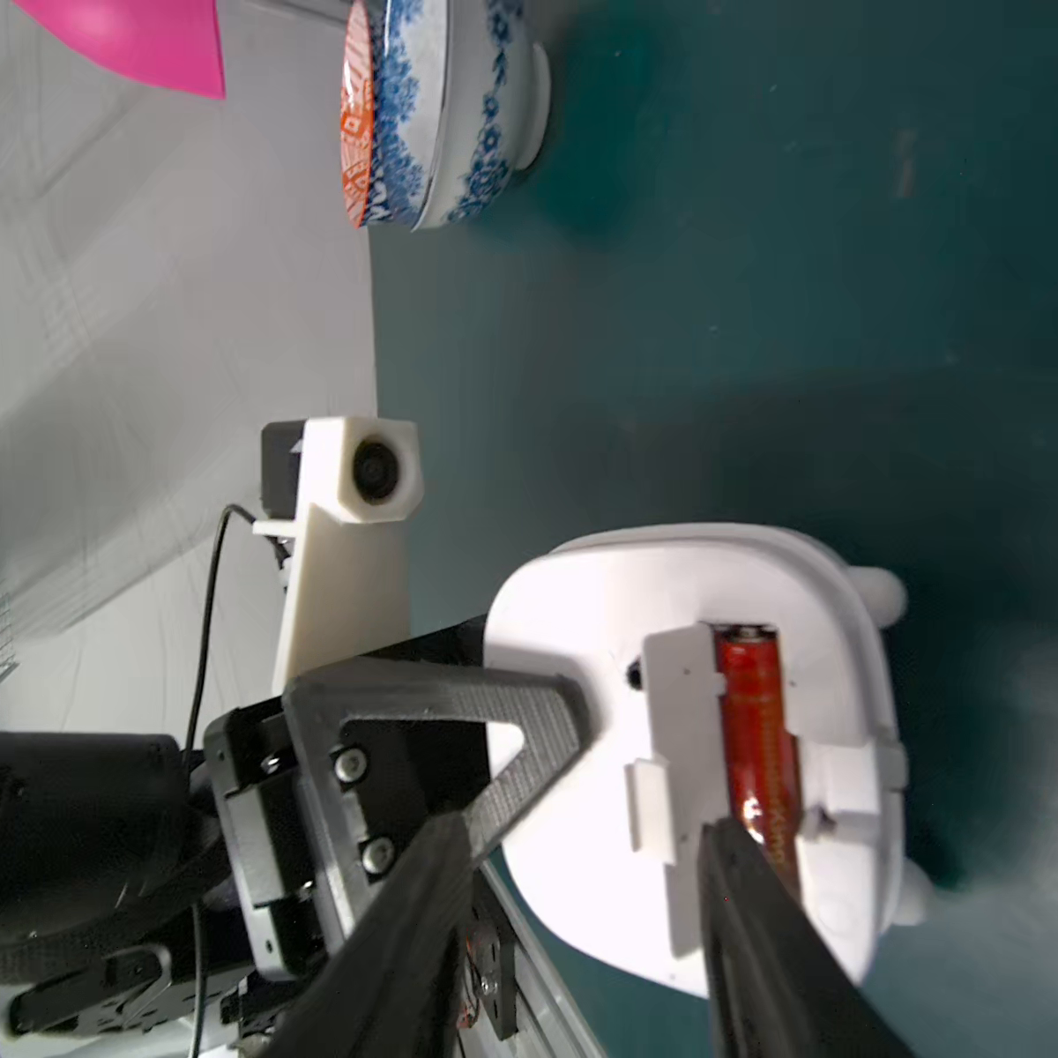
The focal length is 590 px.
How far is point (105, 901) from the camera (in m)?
0.179
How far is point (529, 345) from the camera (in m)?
0.290
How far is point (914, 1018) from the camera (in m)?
0.133
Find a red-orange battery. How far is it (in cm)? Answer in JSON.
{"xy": [765, 799], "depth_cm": 10.5}
